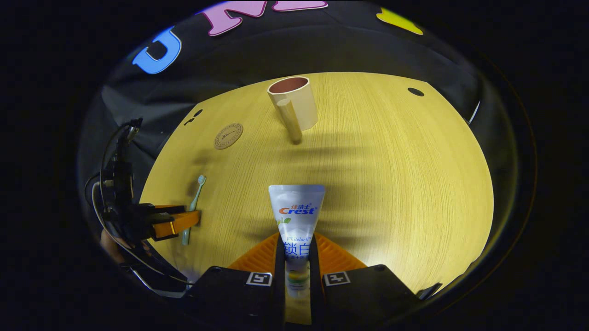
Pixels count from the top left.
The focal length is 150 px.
Input: Which is farther from the spot the photo was taken from, the point at (283, 74) or the point at (394, 80)?
(A) the point at (394, 80)
(B) the point at (283, 74)
Output: B
Input: Does the point at (374, 164) lie beyond 30 centimetres of the camera?
(A) Yes
(B) No
Output: B
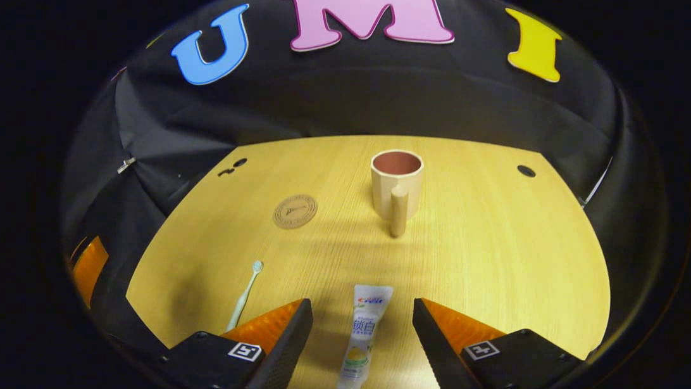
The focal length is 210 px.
Input: Which is farther from the spot the photo was taken from, the point at (488, 308) or the point at (385, 92)?
(A) the point at (385, 92)
(B) the point at (488, 308)
Output: A
Input: Does the point at (416, 165) lie beyond 70 centimetres of the camera?
(A) No
(B) Yes
Output: A
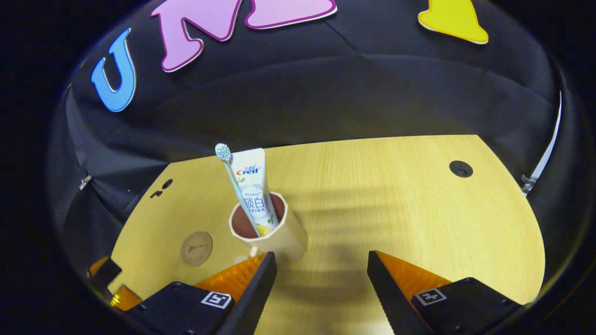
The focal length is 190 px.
Input: Which is farther from the spot the photo was taken from, the point at (176, 106) or the point at (367, 242)?
(A) the point at (367, 242)
(B) the point at (176, 106)
Output: B
Input: Does the point at (362, 261) lie beyond 40 centimetres of the camera?
(A) No
(B) Yes
Output: A
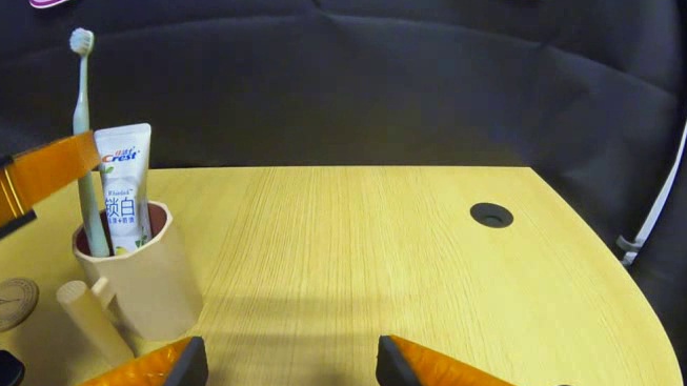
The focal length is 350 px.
Input: Which is farther from the spot the photo was taken from, the point at (430, 225) or the point at (561, 158)?
(A) the point at (430, 225)
(B) the point at (561, 158)
Output: B
Input: Does the point at (271, 379) lie beyond 8 centimetres of the camera?
(A) No
(B) Yes
Output: B
